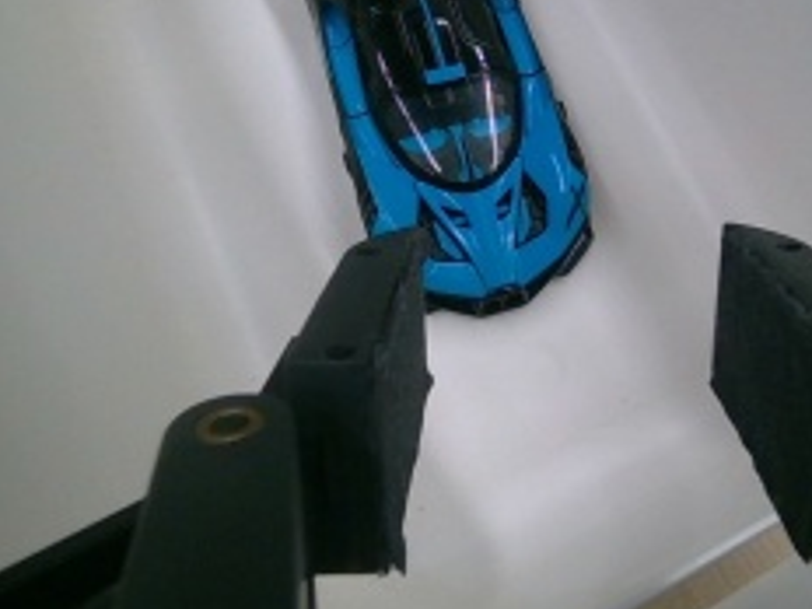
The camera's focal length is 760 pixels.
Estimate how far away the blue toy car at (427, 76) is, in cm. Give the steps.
Real span ≈ 6.1 cm
Edge pixels: (337, 106), (534, 42)
Span in pixels = sqrt((534 - 337)^2 + (106 - 42)^2) = 207 px
Depth = focal length * real span / span in pixels = 760 * 6.1 / 207 = 22.4 cm
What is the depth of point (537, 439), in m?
0.226
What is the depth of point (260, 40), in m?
0.254
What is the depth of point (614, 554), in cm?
22.1
